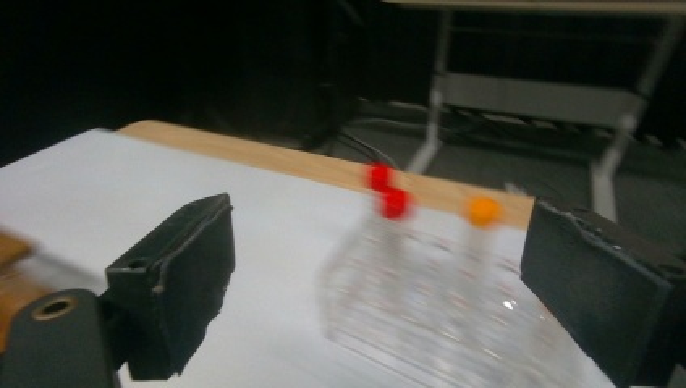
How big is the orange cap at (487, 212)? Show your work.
Physical size ≈ 1.9 cm
Opposite edges: (468, 212), (500, 212)
Size in the image = 500 - 468 = 32 px
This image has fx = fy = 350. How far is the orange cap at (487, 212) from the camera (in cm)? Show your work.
Distance = focal length × physical size / size in the image = 350 × 1.9 / 32 = 20.8 cm
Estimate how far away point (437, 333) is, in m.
0.256
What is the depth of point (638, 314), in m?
0.060
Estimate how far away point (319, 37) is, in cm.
157.7
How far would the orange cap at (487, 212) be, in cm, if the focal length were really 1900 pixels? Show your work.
Distance = focal length × physical size / size in the image = 1900 × 1.9 / 32 = 112.8 cm
